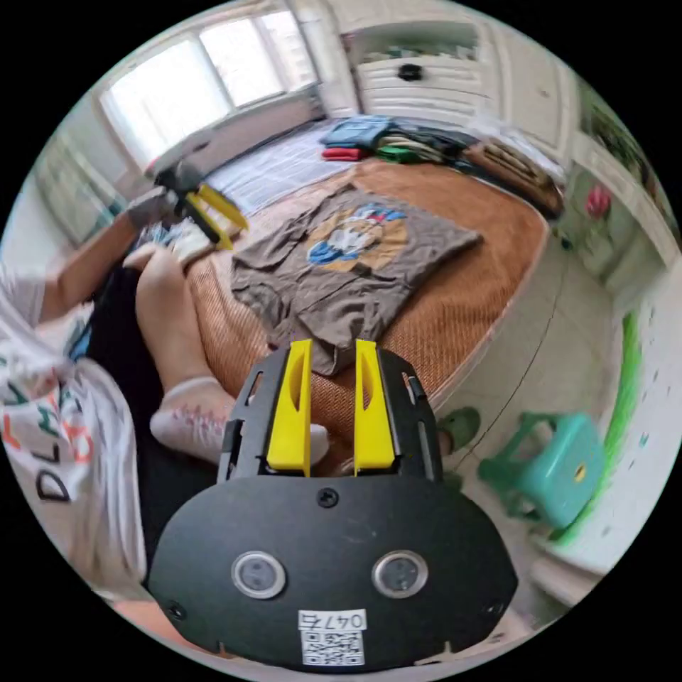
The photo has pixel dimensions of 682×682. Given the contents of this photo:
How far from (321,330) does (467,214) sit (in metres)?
0.45

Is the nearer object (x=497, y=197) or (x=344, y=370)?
(x=344, y=370)

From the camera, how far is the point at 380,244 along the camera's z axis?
34.1 cm

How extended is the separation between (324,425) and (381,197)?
537 mm

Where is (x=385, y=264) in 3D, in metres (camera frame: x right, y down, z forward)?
(0.071, -0.134, 0.316)

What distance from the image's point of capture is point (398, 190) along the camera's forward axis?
0.45 metres

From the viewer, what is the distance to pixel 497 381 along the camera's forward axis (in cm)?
68.8

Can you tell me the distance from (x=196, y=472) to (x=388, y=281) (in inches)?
15.55

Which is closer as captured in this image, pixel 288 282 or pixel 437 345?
pixel 437 345

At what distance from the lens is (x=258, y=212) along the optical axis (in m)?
0.51

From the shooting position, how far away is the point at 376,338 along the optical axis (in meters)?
0.26

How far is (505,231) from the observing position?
1.080 feet

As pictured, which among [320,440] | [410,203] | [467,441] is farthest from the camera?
[467,441]

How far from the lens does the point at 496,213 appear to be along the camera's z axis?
14.10 inches

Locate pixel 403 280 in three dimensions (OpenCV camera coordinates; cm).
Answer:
(8.9, -9.4, 27.6)

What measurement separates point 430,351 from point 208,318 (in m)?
0.40

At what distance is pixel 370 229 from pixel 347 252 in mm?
85

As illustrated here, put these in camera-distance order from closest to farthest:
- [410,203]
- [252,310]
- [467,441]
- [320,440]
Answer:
[320,440] → [252,310] → [410,203] → [467,441]

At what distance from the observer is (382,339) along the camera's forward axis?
265 mm

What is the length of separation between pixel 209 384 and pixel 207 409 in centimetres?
5.0

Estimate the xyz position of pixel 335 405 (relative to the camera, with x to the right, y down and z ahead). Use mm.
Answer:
(-9, 72, 230)

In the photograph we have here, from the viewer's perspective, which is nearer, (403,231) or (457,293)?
(457,293)

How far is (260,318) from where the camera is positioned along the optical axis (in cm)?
31.1
